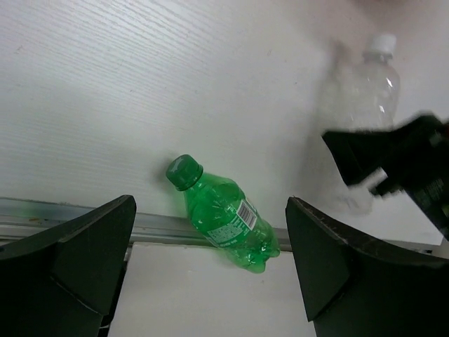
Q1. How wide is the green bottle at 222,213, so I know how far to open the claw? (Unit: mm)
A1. Roughly 57 mm.

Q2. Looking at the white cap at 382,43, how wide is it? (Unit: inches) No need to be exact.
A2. The white cap at 382,43: about 1 in.

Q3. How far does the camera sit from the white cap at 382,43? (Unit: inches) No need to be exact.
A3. The camera is 14 in from the white cap at 382,43.

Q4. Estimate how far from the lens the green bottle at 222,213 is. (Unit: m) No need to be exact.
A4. It's about 0.26 m away.

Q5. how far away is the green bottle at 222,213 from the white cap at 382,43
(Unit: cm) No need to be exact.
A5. It comes to 32 cm.

